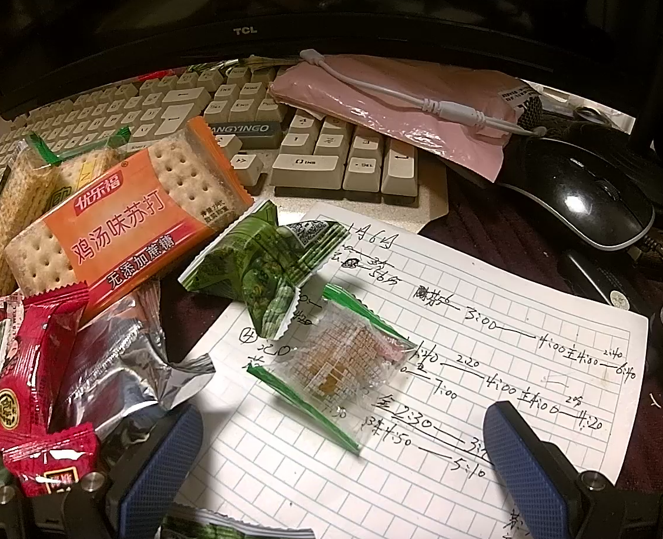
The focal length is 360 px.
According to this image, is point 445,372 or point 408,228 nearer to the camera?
point 445,372

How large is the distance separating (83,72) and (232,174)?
0.258m

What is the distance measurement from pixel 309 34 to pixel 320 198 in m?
0.151

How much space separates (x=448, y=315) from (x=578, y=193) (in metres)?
0.098

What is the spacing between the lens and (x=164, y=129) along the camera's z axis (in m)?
0.210

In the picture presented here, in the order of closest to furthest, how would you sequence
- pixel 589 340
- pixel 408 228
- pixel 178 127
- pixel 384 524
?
pixel 384 524, pixel 589 340, pixel 408 228, pixel 178 127

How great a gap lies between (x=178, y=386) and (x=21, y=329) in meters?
0.066

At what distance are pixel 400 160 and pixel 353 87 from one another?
0.195ft

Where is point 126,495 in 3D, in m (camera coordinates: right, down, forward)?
(-0.046, 0.049, 0.060)

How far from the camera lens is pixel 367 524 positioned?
0.092m

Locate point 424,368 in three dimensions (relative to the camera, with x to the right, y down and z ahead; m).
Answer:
(0.034, 0.035, 0.125)

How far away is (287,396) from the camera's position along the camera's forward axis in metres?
0.104

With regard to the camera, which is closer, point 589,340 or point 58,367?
point 58,367

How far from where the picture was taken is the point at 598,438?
9.6 cm

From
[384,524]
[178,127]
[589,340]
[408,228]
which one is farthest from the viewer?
[178,127]

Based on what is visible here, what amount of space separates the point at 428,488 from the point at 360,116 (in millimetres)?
178

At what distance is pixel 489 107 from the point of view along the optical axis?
7.59 inches

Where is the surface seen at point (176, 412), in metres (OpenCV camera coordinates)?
(-0.046, 0.041, 0.094)

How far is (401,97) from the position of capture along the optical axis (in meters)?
0.179

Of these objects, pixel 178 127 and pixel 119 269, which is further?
pixel 178 127

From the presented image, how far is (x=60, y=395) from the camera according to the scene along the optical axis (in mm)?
90

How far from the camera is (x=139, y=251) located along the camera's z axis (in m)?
0.139

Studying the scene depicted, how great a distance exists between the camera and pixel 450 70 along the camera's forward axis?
23.3cm
